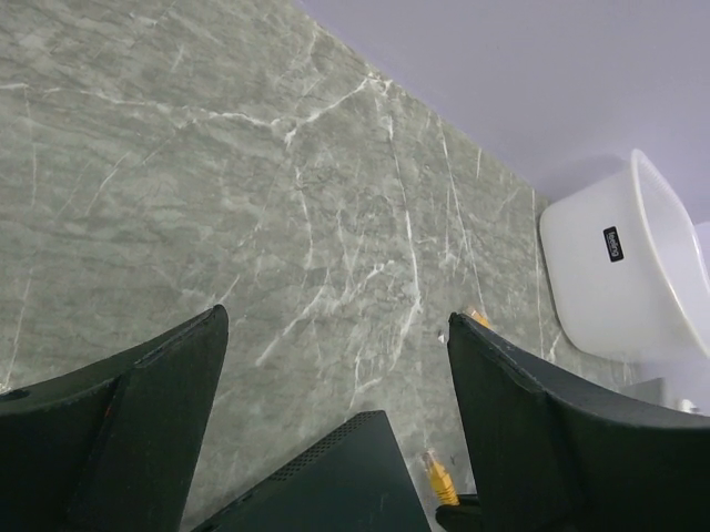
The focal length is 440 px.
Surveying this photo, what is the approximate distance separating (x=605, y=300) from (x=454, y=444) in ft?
1.008

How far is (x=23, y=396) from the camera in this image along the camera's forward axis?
7.4 centimetres

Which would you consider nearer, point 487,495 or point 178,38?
point 487,495

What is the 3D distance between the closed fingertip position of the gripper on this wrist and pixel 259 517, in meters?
0.131

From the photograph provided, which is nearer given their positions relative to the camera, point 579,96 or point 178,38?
point 178,38

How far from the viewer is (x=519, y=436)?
8.7 cm

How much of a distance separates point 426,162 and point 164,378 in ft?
1.399

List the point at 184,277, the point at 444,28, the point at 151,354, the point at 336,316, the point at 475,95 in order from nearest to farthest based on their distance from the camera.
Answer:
the point at 151,354, the point at 184,277, the point at 336,316, the point at 444,28, the point at 475,95

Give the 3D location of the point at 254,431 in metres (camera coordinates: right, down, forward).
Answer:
(-0.058, 0.096, 0.254)

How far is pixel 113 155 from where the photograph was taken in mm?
247

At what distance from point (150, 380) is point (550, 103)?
0.573m

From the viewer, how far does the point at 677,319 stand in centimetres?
47.9

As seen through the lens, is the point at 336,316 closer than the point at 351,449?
No

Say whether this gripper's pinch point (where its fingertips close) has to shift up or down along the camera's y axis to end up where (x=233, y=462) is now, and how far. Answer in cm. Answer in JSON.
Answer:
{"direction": "down", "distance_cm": 9.0}

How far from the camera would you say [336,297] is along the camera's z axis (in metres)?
0.330

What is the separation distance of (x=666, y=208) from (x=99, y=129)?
0.818 meters

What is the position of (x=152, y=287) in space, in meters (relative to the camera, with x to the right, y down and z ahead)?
(-0.111, 0.010, 0.239)

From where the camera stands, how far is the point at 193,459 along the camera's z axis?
0.120 meters

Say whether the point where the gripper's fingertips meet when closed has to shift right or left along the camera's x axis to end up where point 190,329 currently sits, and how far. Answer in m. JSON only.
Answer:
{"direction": "left", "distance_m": 0.039}

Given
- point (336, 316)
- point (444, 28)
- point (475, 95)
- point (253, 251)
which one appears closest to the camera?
point (253, 251)

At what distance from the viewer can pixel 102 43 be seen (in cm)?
26.2

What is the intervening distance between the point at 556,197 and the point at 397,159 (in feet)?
1.322

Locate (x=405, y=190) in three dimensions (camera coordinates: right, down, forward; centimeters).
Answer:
(5.2, -7.9, 43.8)

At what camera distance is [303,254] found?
0.321 meters

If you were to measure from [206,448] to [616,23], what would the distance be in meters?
0.528

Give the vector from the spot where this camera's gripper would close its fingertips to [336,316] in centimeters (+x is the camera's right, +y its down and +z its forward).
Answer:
(-0.7, 1.8, 17.5)

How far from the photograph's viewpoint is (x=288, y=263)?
31.0cm
